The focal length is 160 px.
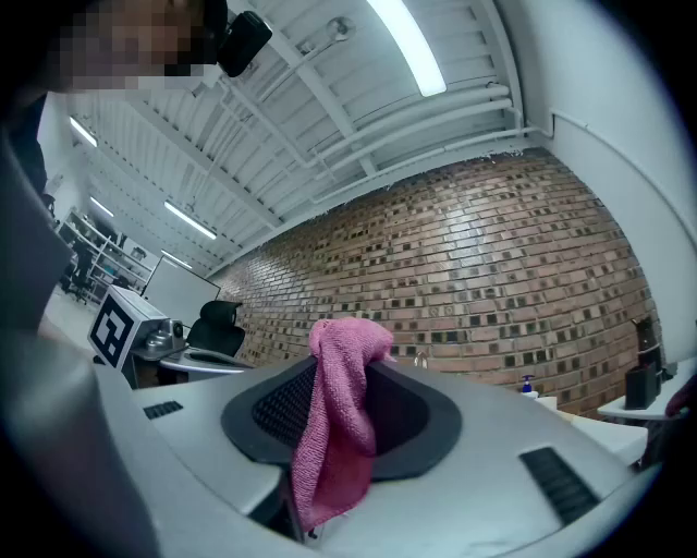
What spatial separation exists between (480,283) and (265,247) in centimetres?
257.0

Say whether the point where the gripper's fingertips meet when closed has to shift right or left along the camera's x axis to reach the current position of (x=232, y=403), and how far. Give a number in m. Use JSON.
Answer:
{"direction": "left", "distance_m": 0.034}

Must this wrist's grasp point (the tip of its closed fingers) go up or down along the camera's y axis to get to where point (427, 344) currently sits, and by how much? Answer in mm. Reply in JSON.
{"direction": "down", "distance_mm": 256}

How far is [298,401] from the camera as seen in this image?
8.1 cm

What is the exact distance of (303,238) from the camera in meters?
1.799

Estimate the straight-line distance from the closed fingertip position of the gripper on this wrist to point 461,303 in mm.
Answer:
790

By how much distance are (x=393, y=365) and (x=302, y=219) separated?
2.229 m

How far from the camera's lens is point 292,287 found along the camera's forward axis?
1.448m

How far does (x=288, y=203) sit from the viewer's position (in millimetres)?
2334

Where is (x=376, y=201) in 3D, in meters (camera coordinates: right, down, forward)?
(0.303, -0.688, 1.406)

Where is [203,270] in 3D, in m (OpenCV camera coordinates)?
(-4.650, -0.192, 4.511)

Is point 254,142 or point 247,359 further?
point 254,142

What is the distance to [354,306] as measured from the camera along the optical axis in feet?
3.241

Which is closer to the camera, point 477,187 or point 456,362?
point 456,362

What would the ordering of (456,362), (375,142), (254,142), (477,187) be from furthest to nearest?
(254,142) > (375,142) > (477,187) > (456,362)

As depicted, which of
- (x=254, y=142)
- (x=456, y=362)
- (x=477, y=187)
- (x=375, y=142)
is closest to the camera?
(x=456, y=362)

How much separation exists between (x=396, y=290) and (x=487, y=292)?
454mm

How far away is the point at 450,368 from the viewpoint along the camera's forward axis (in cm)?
56.5

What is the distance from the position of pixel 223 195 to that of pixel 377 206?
8.422 ft

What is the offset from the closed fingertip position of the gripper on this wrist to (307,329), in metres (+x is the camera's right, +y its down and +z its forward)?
(-0.239, 0.317, 0.996)

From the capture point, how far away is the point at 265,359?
1190mm

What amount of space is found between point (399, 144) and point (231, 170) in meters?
2.238

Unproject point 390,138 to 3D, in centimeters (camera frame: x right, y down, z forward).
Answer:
(42.2, -122.6, 118.4)

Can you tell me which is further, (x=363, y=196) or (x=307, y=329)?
(x=363, y=196)

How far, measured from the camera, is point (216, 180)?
5.788ft

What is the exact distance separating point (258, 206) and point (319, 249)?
162.1 centimetres

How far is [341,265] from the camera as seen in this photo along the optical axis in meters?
1.232
